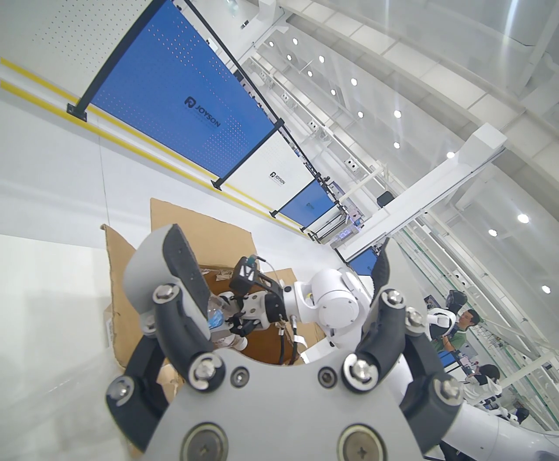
Operator: What's the distance from my viewpoint to point (310, 269)? Answer in a sentence.
Robot: As far as I can tell, point (310, 269) is 3.86 m from the camera.
Operator: Estimate depth: point (236, 114). Answer in a sentence.
Robot: In this image, the depth of point (236, 114) is roughly 2.12 m.
Operator: Can you tell me which is farther away, point (371, 38) or point (245, 135)? Answer in a sentence.
Robot: Checking point (371, 38) against point (245, 135), the farther from the camera turns out to be point (371, 38).
Operator: What's the camera depth reading for point (162, 59)? Answer in a sentence.
Robot: The distance from the camera to point (162, 59) comes out to 1.48 m.
Operator: In the actual world, point (245, 135) is how far from point (446, 276)? Tell me briefly.
Robot: Going straight from point (245, 135) to point (446, 276) covers 8.93 m.
Operator: How far does the camera sit from point (338, 68)? Tell me briefly.
Robot: Point (338, 68) has a depth from the camera of 8.16 m.
Operator: At what distance from the camera does point (446, 276) appear? Answer in a sentence.
Robot: Seen from the camera, point (446, 276) lies at a depth of 7.69 m.
